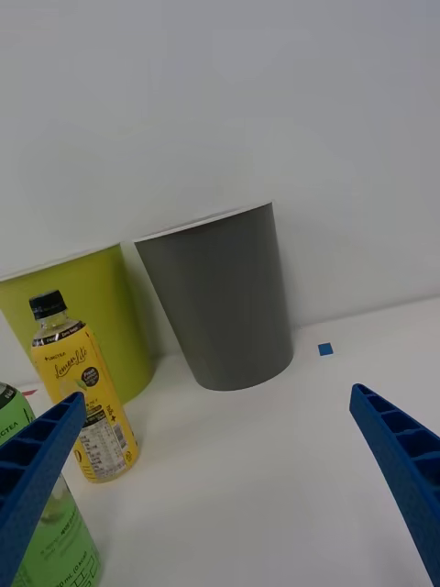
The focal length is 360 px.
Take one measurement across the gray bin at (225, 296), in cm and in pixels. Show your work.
True size ≈ 16.1 cm
Edge pixels: (170, 320), (282, 286)
Size in pixels = √((282 − 170)² + (320 − 286)²) = 117 px
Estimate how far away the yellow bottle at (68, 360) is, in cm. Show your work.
True size ≈ 20.4 cm
Edge pixels: (42, 295), (116, 476)
Size in pixels = √((116 − 42)² + (476 − 295)²) = 196 px
Distance = focal length × true size ÷ size in pixels = 360 × 20.4 ÷ 196 = 37.5 cm
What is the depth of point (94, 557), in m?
0.274
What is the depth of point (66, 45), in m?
0.537
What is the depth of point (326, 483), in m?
0.302
